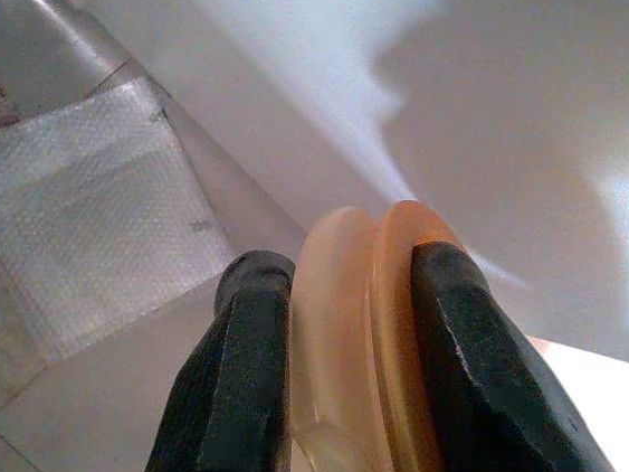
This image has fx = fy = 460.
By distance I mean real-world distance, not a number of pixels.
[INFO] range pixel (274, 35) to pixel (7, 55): 54 centimetres
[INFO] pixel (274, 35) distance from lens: 22 centimetres
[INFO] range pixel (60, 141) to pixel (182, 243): 20 centimetres
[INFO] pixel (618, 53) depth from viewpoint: 9 centimetres
